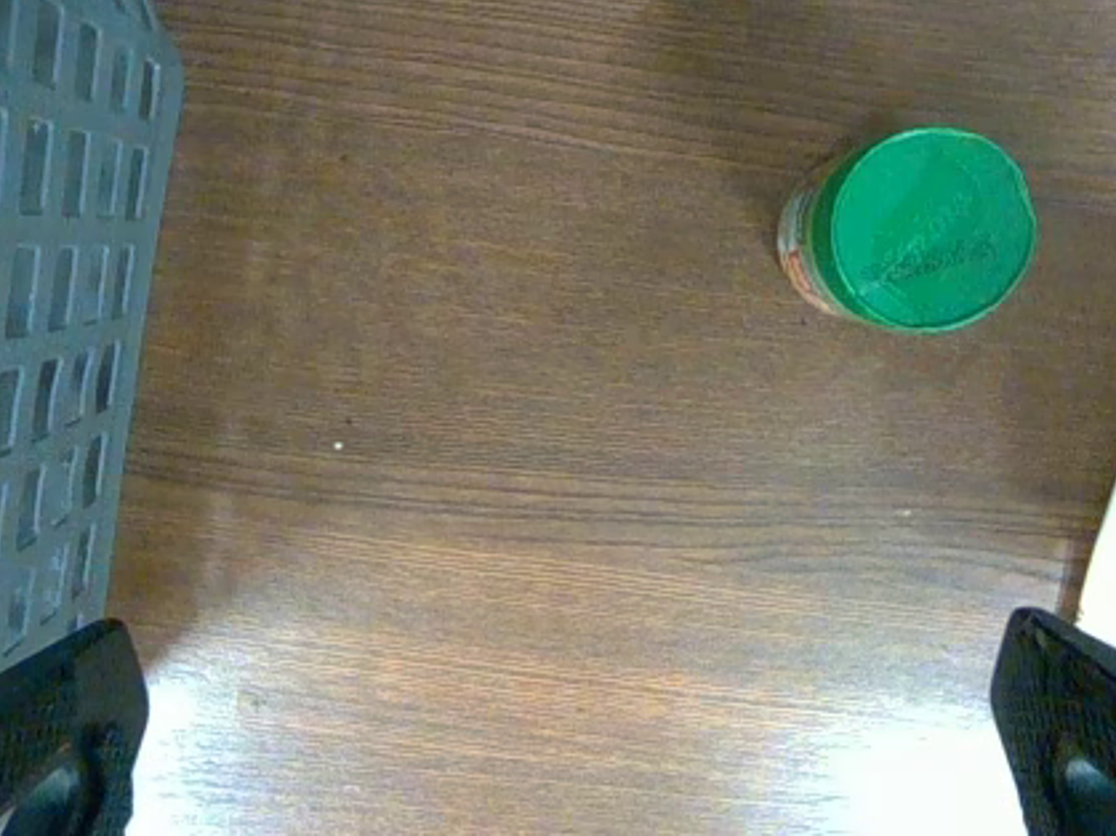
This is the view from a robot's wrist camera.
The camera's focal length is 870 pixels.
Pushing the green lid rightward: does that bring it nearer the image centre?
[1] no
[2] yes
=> 1
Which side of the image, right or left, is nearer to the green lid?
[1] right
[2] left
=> 1
